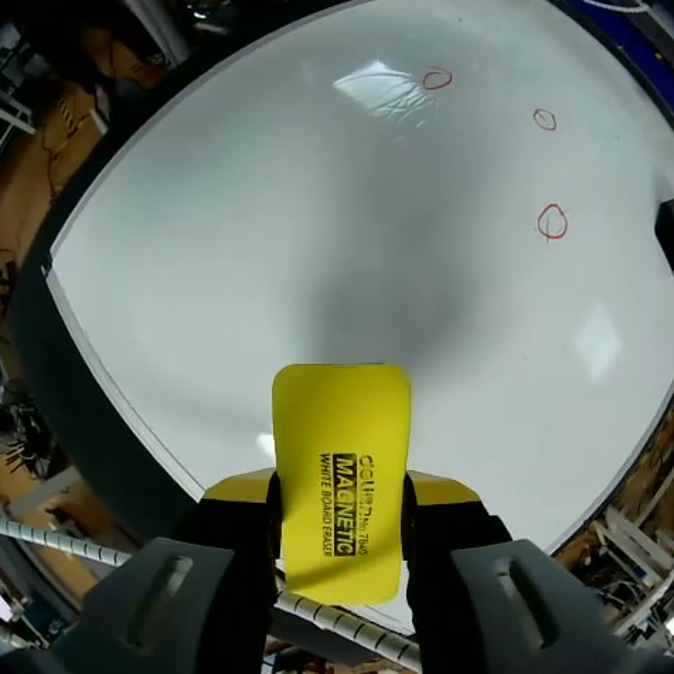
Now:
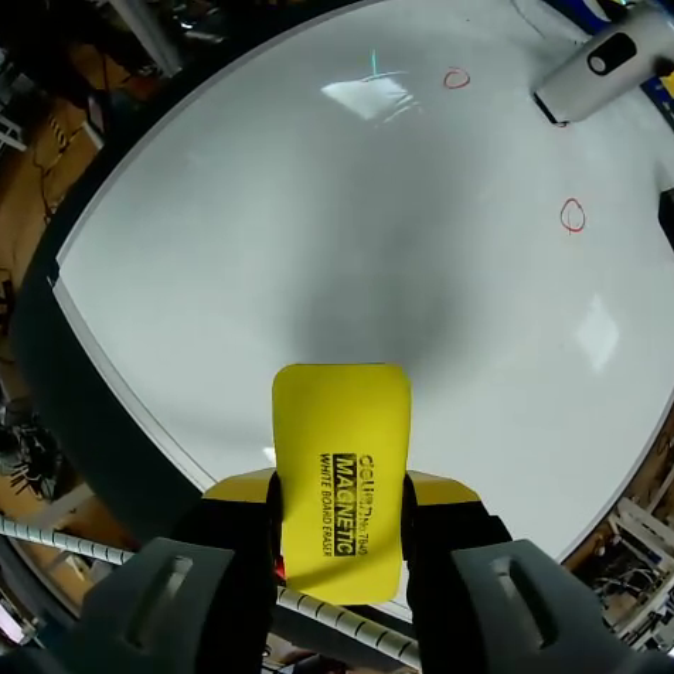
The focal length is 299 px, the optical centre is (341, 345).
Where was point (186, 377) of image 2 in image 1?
[159, 368]
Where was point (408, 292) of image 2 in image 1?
[368, 296]
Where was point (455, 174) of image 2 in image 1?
[427, 177]
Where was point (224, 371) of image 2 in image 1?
[192, 365]
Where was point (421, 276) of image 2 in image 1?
[382, 281]
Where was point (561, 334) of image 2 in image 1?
[533, 346]
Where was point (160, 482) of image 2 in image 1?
[136, 465]
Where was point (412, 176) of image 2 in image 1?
[382, 179]
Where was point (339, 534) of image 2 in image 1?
moved
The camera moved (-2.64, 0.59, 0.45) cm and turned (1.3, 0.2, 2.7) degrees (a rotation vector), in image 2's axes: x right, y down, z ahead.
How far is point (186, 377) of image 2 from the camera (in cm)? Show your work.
Same point in image 1: (159, 368)
Lens distortion: too large to triangulate
Depth: about 18.2 cm
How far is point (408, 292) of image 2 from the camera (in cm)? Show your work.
Same point in image 1: (368, 296)
Lens distortion: small
With the camera's turn undone = (368, 296) rotated by (-1.3, -0.2, -2.7) degrees = (365, 302)
Shift in x = 365 - 408 = -43 px
Pixels from centre = 365 - 341 = 24 px
Depth = (focal length * move right - pixels from centre * move ahead) / shift = (299 * (-2.64) - 24 * 0.45) / (-43) = (-789.36 - 10.8) / (-43) = -800.16 / (-43) = 18.6 cm
